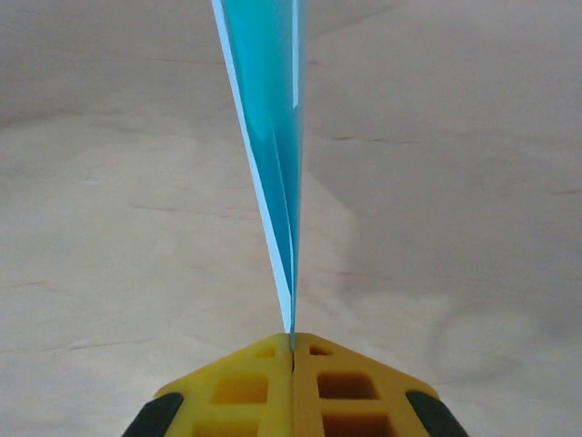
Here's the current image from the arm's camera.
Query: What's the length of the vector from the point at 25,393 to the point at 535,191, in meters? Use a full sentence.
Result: Measured in 3D, the distance from the point at 25,393 to the point at 535,191 is 0.326 m.
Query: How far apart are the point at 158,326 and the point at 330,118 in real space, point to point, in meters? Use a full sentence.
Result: The point at 158,326 and the point at 330,118 sit about 0.164 m from each other.
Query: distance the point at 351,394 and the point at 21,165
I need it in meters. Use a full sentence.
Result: The vector from the point at 351,394 to the point at 21,165 has a length of 0.249 m.
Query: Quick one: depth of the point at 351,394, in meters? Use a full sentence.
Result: Along the camera's viewing axis, the point at 351,394 is 0.073 m out.
